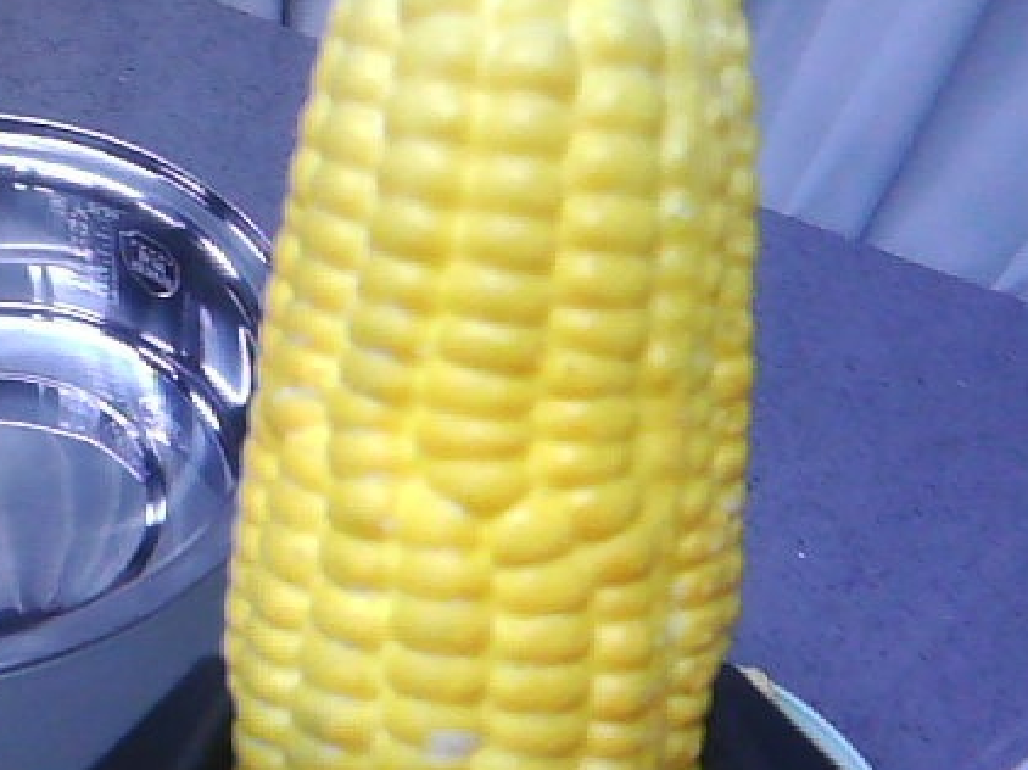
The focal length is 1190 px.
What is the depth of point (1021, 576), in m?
0.567
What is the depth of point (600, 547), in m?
0.090
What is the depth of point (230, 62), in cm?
68.9
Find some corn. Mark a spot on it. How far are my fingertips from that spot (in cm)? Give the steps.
Where the fingertips would meet: at (473, 745), depth ≈ 12.0 cm
Corn: at (483, 600), depth ≈ 8.9 cm
Ahead = object depth - fingertip depth = 8.9 - 12.0 = -3.1 cm
Right of the fingertips ≈ 0.1 cm
Down from the fingertips ≈ -1.9 cm
Straight-line distance = sqrt(ahead^2 + right^2 + down^2) = sqrt((-3.1)^2 + 0.1^2 + (-1.9)^2) = 3.6 cm
